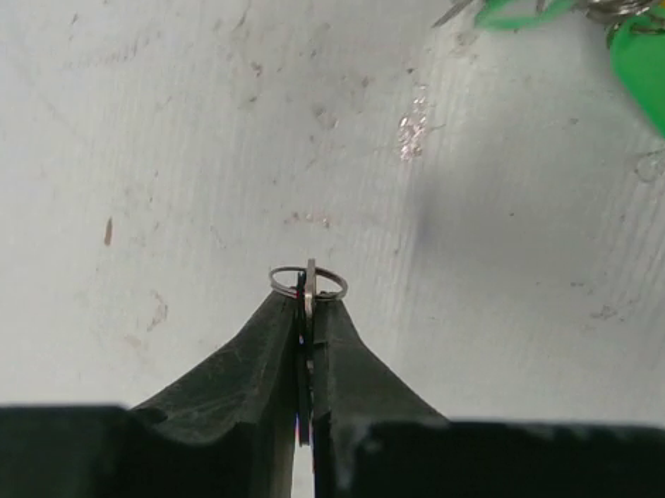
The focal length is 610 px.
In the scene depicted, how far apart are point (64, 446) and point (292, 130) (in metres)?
0.206

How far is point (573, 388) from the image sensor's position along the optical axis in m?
0.222

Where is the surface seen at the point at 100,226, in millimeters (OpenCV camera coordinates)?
(-102, -10, 268)

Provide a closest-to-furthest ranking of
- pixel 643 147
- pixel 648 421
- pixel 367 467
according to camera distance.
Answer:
pixel 367 467
pixel 643 147
pixel 648 421

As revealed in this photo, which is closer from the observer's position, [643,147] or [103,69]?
[643,147]

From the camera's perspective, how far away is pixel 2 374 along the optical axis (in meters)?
0.307

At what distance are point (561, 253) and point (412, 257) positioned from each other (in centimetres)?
5.2

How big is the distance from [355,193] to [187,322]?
96 mm

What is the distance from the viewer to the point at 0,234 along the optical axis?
0.940ft

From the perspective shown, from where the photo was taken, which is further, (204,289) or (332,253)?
(204,289)

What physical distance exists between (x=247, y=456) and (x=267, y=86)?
0.187 metres

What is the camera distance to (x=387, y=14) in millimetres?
211

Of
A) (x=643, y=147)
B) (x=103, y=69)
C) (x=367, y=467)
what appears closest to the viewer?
(x=367, y=467)

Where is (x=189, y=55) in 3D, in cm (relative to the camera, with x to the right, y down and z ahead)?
(-5.6, -7.6, 23.7)

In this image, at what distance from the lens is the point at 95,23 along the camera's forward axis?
0.806 feet

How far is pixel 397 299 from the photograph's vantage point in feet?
0.768

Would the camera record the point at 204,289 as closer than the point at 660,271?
No

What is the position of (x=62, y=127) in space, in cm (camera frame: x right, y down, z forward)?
(-11.7, -5.3, 26.2)

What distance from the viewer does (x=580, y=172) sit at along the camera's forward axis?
8.03 inches

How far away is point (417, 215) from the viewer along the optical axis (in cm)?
22.4

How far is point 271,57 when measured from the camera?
22.7cm

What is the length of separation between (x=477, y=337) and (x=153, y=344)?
14.2cm

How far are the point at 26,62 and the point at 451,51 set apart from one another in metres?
0.181
